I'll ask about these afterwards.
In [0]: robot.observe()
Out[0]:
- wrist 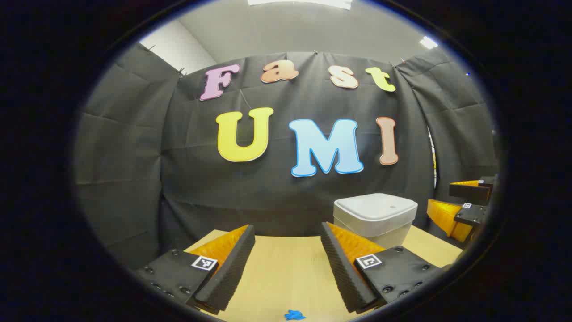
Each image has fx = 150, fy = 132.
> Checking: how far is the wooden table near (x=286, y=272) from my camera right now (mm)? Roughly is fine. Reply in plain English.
The camera is separated from the wooden table near (x=286, y=272) by 391 mm.
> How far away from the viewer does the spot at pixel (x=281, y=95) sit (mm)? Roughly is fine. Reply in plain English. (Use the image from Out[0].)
The z-distance from the camera to the spot at pixel (x=281, y=95) is 794 mm.
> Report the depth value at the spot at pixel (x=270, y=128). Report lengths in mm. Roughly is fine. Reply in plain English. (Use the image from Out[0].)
The camera sees the spot at pixel (x=270, y=128) at a depth of 791 mm.
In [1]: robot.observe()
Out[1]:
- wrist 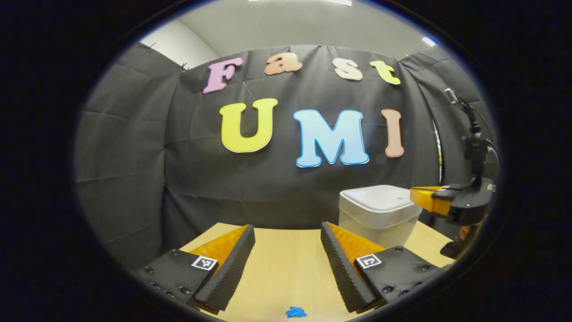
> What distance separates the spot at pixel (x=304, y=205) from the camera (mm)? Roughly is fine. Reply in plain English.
The depth of the spot at pixel (x=304, y=205) is 763 mm.
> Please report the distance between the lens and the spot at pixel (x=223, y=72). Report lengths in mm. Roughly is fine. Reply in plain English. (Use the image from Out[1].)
The spot at pixel (x=223, y=72) appears at a camera distance of 832 mm.
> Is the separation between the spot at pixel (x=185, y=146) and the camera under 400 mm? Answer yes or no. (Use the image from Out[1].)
no
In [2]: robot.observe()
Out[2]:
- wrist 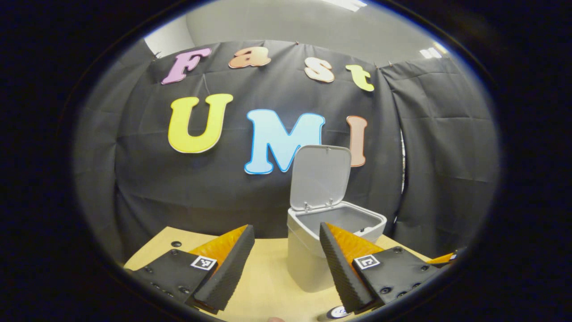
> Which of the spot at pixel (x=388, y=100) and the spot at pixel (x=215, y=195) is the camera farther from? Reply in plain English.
Between the spot at pixel (x=388, y=100) and the spot at pixel (x=215, y=195), the one lying at greater depth is the spot at pixel (x=388, y=100).
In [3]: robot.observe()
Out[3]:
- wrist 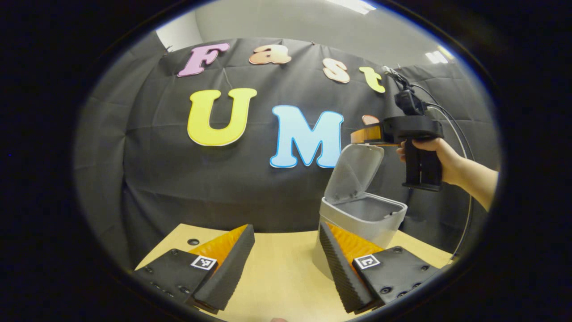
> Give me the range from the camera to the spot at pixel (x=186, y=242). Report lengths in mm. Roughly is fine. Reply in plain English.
The distance between the lens and the spot at pixel (x=186, y=242) is 450 mm.
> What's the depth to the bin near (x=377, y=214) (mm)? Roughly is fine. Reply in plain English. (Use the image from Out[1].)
By my estimate, the bin near (x=377, y=214) is 251 mm from the camera.
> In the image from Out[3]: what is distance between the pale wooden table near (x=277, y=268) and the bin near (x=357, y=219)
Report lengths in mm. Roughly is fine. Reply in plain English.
Taking depth into account, the pale wooden table near (x=277, y=268) and the bin near (x=357, y=219) are 367 mm apart.
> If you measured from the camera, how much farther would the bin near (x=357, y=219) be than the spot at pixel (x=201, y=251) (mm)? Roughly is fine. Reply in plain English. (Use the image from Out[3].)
Compared with the spot at pixel (x=201, y=251), the bin near (x=357, y=219) is farther from the lens by 194 mm.
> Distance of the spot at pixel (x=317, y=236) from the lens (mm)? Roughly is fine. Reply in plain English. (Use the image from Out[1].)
The distance between the lens and the spot at pixel (x=317, y=236) is 624 mm.
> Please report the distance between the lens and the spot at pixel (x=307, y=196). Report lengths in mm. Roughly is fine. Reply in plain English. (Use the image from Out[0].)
The camera's distance to the spot at pixel (x=307, y=196) comes out to 767 mm.
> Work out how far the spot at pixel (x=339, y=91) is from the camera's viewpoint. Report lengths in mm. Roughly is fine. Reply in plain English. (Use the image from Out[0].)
The camera's distance to the spot at pixel (x=339, y=91) comes out to 789 mm.
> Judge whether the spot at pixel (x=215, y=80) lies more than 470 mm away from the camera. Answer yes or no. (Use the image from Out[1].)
yes
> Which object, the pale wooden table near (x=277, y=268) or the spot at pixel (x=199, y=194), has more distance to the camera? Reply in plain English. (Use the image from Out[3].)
Depth comparison of the pale wooden table near (x=277, y=268) and the spot at pixel (x=199, y=194): the farther is the spot at pixel (x=199, y=194).
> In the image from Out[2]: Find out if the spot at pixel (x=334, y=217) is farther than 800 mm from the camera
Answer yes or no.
no
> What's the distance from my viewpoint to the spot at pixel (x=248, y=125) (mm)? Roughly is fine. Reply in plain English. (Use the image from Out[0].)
The spot at pixel (x=248, y=125) is at a depth of 807 mm.
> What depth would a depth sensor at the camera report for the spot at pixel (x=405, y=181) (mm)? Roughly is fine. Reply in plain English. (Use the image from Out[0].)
The distance between the lens and the spot at pixel (x=405, y=181) is 748 mm.
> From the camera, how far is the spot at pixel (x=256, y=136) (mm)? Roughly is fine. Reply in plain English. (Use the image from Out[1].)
The z-distance from the camera to the spot at pixel (x=256, y=136) is 781 mm.
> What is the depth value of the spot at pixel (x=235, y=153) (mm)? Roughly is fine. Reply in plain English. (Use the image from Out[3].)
From where the picture was taken, the spot at pixel (x=235, y=153) is about 647 mm away.
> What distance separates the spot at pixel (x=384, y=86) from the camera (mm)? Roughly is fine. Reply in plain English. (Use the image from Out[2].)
The depth of the spot at pixel (x=384, y=86) is 789 mm.
